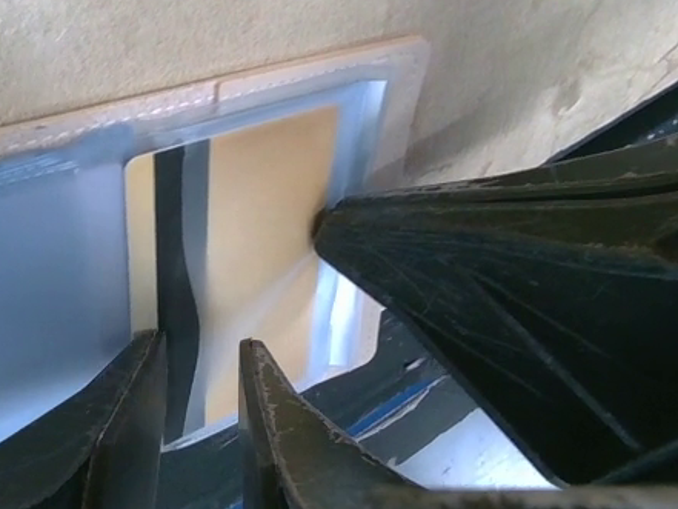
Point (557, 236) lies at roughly 0.127 metres from the camera.
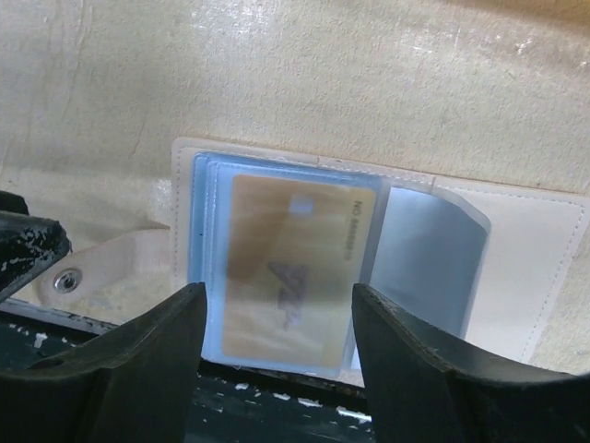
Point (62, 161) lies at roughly 0.170 metres from the camera.
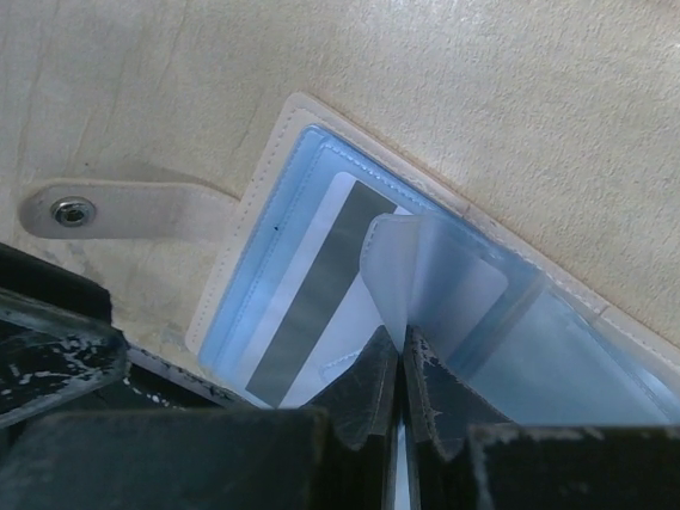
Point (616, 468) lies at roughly 0.029 metres from the camera.
